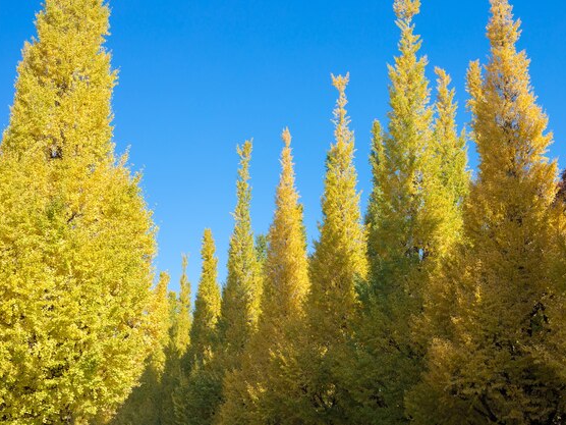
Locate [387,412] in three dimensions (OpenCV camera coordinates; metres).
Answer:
(3.47, 6.64, 16.87)

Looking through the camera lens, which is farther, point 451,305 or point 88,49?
point 88,49

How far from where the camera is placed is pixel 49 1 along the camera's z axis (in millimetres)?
19454

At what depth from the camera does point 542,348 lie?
465 inches

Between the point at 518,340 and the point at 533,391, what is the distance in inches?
54.5

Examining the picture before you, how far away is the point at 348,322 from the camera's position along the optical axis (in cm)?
2159

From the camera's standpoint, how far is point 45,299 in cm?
1349

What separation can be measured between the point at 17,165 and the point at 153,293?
655cm

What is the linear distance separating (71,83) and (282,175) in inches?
638

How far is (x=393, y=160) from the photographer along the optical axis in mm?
20569

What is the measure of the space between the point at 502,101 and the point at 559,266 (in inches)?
265

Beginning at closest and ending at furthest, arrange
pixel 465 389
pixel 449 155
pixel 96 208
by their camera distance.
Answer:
1. pixel 465 389
2. pixel 96 208
3. pixel 449 155

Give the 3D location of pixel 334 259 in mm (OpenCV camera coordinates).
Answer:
(2505, 2278, 24728)

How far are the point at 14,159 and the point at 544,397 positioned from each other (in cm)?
1594

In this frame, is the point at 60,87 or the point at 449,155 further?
the point at 449,155

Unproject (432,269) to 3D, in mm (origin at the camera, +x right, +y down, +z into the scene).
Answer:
(5206, 1990, 17660)

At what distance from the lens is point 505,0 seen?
17614mm

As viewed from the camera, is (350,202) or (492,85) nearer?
(492,85)

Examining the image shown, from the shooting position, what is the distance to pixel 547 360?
38.3 ft

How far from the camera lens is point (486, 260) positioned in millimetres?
14333

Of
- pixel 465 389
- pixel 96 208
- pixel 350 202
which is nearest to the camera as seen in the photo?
pixel 465 389

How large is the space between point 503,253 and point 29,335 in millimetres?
12830

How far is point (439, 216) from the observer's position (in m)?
18.8
